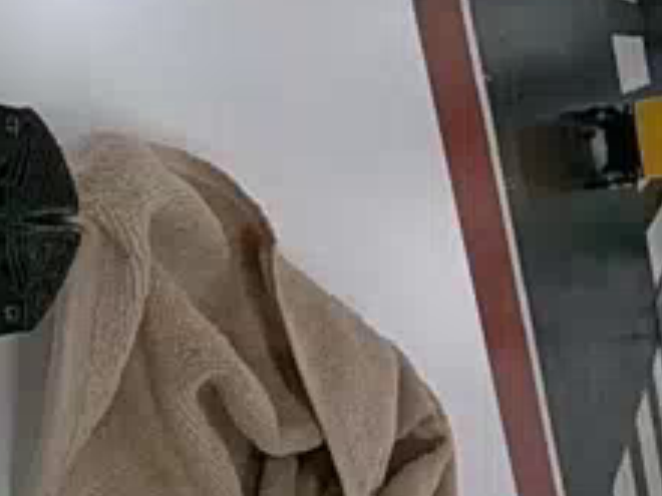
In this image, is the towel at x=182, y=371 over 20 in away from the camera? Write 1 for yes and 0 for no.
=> 0
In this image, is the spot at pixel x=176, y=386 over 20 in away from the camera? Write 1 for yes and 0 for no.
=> 0
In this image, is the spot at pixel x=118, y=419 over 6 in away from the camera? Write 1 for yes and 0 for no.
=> 1
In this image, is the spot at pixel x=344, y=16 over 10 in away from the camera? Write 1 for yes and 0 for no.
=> 1
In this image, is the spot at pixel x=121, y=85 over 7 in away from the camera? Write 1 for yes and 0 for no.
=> 1
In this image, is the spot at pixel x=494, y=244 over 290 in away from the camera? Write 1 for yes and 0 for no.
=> 0
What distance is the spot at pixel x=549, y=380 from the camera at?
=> 137.1 in.
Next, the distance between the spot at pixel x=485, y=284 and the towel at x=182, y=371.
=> 106.4 in.
